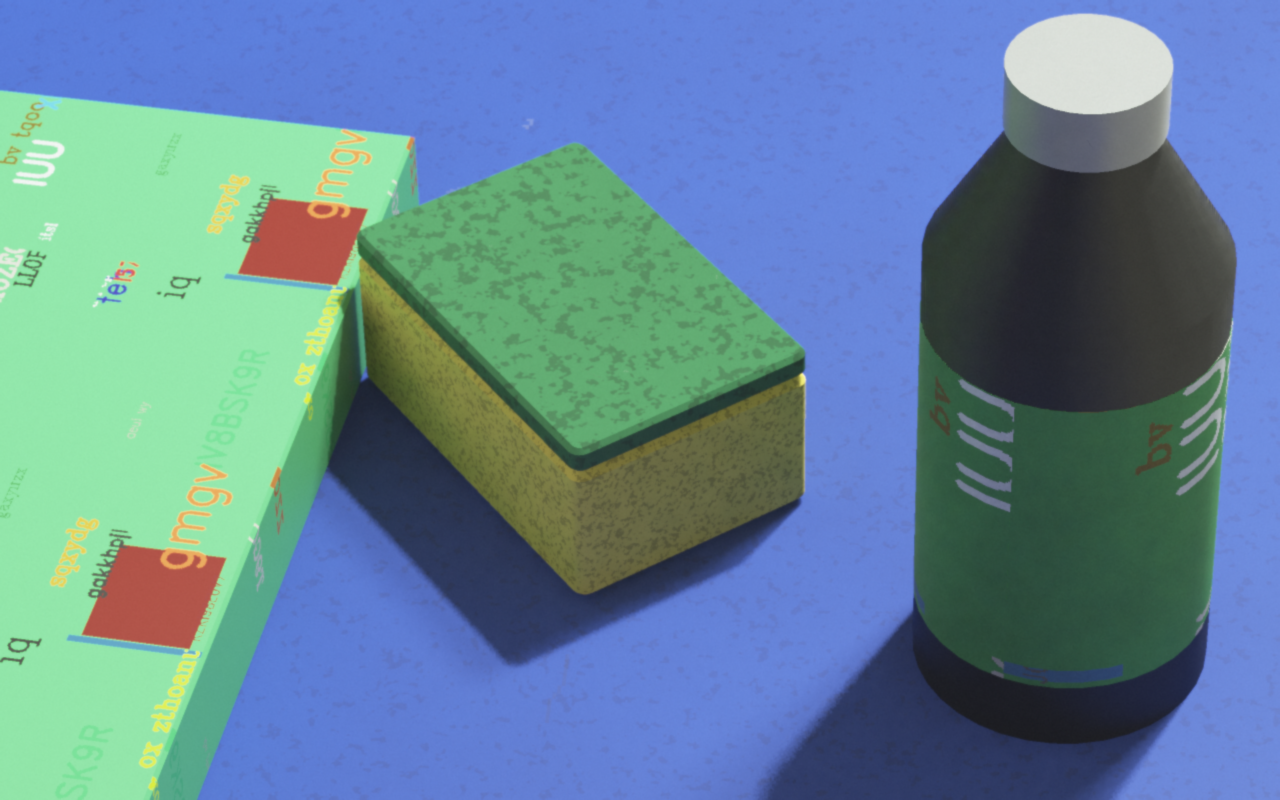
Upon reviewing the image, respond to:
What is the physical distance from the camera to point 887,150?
1065 mm

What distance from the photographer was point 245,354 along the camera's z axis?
97.4 centimetres

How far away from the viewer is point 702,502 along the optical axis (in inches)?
37.66

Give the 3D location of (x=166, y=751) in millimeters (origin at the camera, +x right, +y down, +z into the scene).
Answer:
(-88, 65, 887)

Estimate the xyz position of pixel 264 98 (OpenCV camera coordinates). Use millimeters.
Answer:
(-85, -68, 1084)

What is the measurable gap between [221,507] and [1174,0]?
28.9 centimetres

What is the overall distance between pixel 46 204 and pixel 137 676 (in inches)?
5.85

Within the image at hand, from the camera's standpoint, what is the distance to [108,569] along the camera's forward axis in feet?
3.034

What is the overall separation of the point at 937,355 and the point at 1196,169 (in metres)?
0.196

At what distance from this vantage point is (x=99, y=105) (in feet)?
3.409

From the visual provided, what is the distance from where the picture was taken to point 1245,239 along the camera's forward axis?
1038 millimetres

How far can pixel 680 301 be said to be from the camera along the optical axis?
963 mm

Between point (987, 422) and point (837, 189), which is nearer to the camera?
point (987, 422)

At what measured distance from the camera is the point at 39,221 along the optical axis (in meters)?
1.008

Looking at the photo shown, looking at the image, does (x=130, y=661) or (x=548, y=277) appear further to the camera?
(x=548, y=277)

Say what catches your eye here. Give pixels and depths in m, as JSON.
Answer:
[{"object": "sponge", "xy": [583, 366], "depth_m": 0.948}]

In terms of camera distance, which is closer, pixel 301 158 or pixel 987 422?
pixel 987 422

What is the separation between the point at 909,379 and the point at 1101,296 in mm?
152
